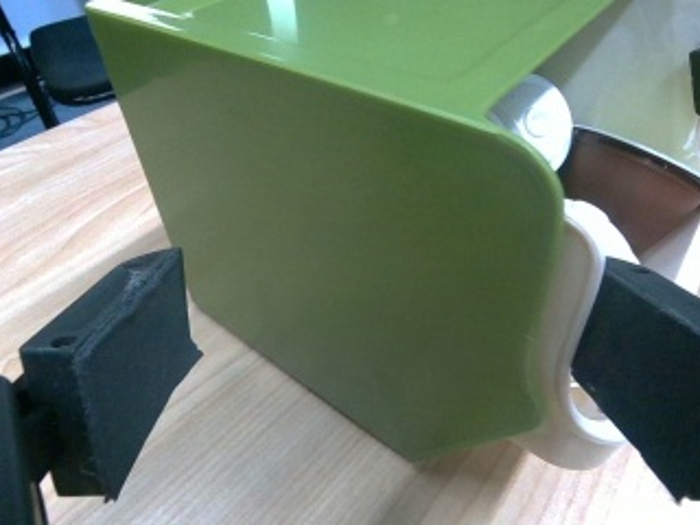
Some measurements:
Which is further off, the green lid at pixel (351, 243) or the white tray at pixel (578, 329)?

green lid

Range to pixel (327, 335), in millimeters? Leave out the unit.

149

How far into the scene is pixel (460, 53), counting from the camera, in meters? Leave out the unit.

0.100

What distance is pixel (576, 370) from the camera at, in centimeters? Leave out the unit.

8.5

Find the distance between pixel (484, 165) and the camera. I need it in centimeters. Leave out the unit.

7.9

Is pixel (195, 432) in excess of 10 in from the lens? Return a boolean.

False

